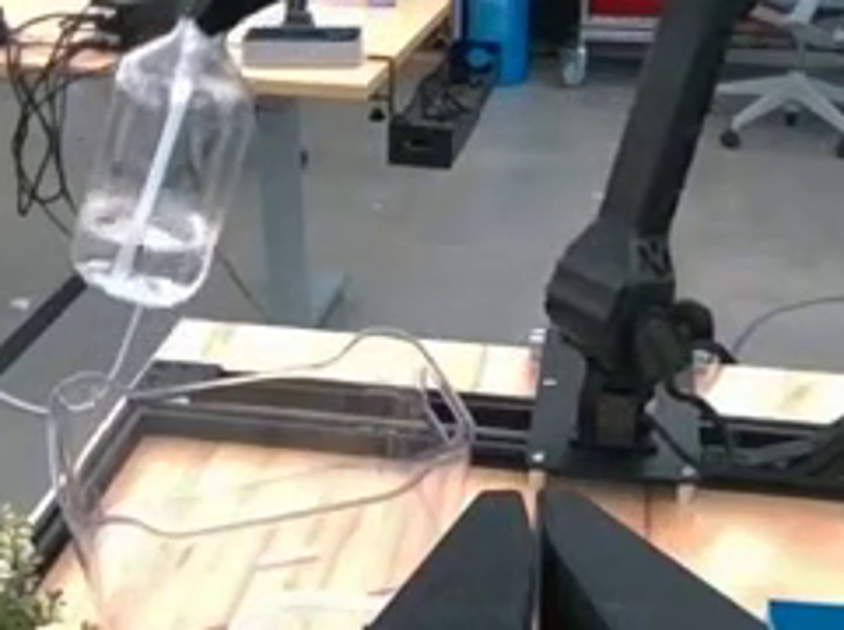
I'm about to grab the bottle located at [180, 127]. How wide is it? Give it in centimetres.
My estimate is 6.7cm.

Need depth of the bottle located at [180, 127] from the camera. Give it in centimetres.
55.2cm, roughly.

How long is the bottle located at [180, 127] physically? Give it in centimetres.
Around 14.3cm long.

